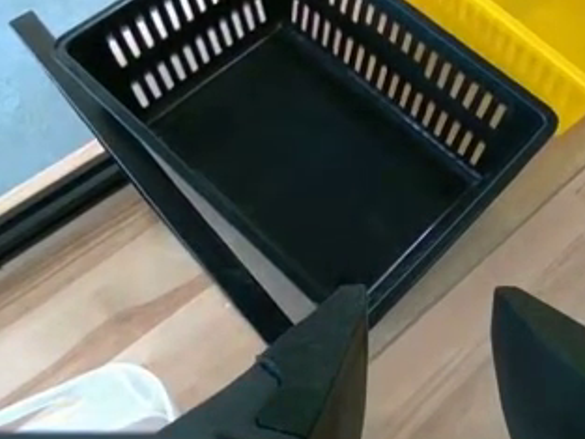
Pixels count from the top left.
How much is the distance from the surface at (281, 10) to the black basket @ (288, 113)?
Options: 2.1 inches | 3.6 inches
2.1 inches
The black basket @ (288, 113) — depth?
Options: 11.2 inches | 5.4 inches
11.2 inches
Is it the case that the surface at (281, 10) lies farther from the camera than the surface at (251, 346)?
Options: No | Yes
No
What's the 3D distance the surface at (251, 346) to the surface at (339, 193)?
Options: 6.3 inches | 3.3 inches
6.3 inches
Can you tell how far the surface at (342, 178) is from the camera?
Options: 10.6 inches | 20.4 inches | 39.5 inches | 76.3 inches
10.6 inches
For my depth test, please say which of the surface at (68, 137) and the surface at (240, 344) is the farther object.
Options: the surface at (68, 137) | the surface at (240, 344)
the surface at (68, 137)
